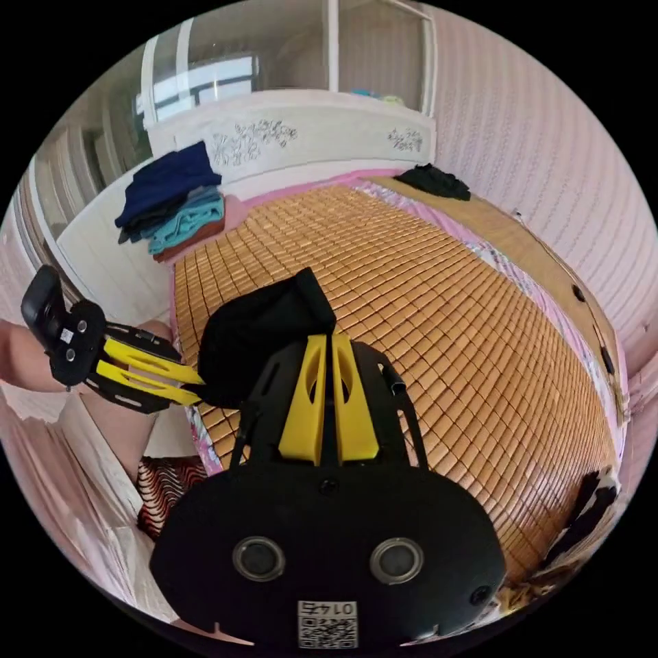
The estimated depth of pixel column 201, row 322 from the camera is 340 millimetres.
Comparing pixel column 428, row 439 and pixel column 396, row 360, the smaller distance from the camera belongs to pixel column 428, row 439.
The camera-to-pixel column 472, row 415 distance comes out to 230 millimetres.
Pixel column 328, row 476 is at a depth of 47 millimetres.
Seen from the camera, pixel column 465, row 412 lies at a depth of 234 millimetres.
